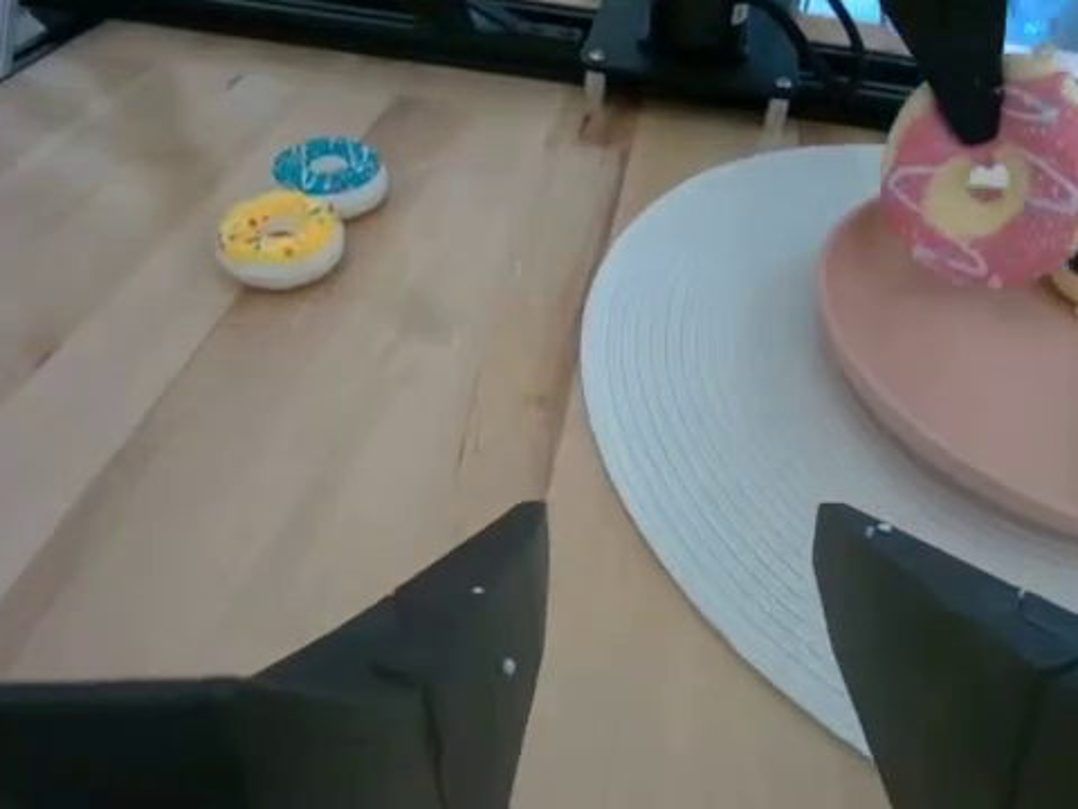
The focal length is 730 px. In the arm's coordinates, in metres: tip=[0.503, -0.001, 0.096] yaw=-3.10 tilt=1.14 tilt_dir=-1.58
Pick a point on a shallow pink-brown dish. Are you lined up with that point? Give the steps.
Shallow pink-brown dish: at (996, 380)
Spot straight below the gripper: (626, 775)
Error right in the picture ≈ 0.139 m
Error up in the picture ≈ 0.138 m
Picture right, in the arm's axes = (cos(yaw), sin(yaw)) = (cos(-3.10), sin(-3.10)) = (-0.999, -0.042)
Picture up, in the arm's axes = (-sin(yaw), cos(yaw)) = (0.042, -0.999)
Move = error right × picture right + error up × picture up = 0.139 × (-0.999, -0.042) + 0.138 × (0.042, -0.999) = (-0.133, -0.144) m
New position = tip + move = (0.503, -0.001) + (-0.133, -0.144) = (0.370, -0.145) m
Distance to move = √((-0.133)² + (-0.144)²) = 0.196 m
Lined up (within 0.02 m)? 0.196 ≥ 0.02, so no
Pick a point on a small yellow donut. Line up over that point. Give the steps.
Small yellow donut: at (281, 228)
Spot straight below the gripper: (626, 775)
Error right in the picture ≈ -0.138 m
Error up in the picture ≈ 0.191 m
Picture right, in the arm's axes = (cos(yaw), sin(yaw)) = (cos(-3.10), sin(-3.10)) = (-0.999, -0.042)
Picture up, in the arm's axes = (-sin(yaw), cos(yaw)) = (0.042, -0.999)
Move = error right × picture right + error up × picture up = -0.138 × (-0.999, -0.042) + 0.191 × (0.042, -0.999) = (0.146, -0.185) m
New position = tip + move = (0.503, -0.001) + (0.146, -0.185) = (0.649, -0.186) m
Distance to move = √(0.146² + (-0.185)²) = 0.236 m
Lined up already (within 0.02 m)? 0.236 ≥ 0.02, so no
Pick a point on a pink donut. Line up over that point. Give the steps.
Pink donut: at (996, 243)
Spot straight below the gripper: (626, 775)
Error right in the picture ≈ 0.137 m
Error up in the picture ≈ 0.177 m
Picture right, in the arm's axes = (cos(yaw), sin(yaw)) = (cos(-3.10), sin(-3.10)) = (-0.999, -0.042)
Picture up, in the arm's axes = (-sin(yaw), cos(yaw)) = (0.042, -0.999)
Move = error right × picture right + error up × picture up = 0.137 × (-0.999, -0.042) + 0.177 × (0.042, -0.999) = (-0.129, -0.183) m
New position = tip + move = (0.503, -0.001) + (-0.129, -0.183) = (0.374, -0.184) m
Distance to move = √((-0.129)² + (-0.183)²) = 0.224 m
Lined up already (within 0.02 m)? 0.224 ≥ 0.02, so no
